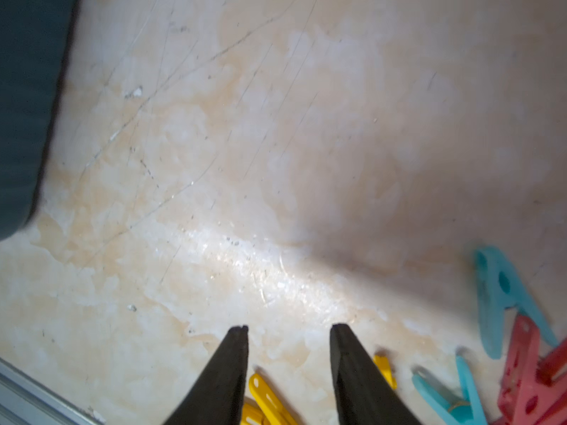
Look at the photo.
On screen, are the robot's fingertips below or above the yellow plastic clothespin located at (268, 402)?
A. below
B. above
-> B.
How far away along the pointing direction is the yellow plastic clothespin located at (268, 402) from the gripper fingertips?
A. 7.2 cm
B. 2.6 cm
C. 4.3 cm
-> B.
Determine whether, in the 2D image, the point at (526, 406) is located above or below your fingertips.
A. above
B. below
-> B.
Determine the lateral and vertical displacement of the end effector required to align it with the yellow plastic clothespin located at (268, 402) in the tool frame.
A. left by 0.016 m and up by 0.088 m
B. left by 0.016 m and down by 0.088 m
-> B.
